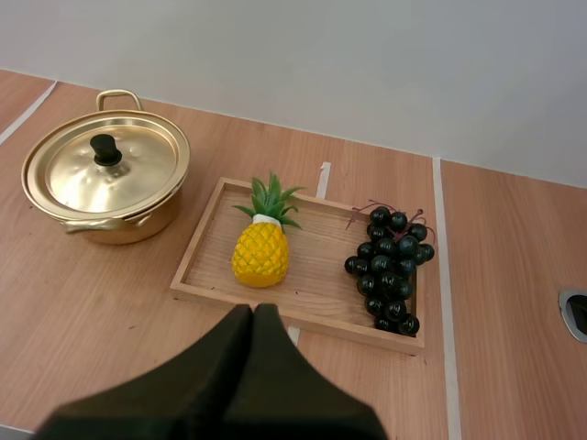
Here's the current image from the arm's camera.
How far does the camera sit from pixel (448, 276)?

42.9 cm

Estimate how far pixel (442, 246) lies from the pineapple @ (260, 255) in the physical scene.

24.6 cm

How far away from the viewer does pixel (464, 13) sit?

38.7 cm

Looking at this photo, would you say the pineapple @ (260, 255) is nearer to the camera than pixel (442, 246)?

yes

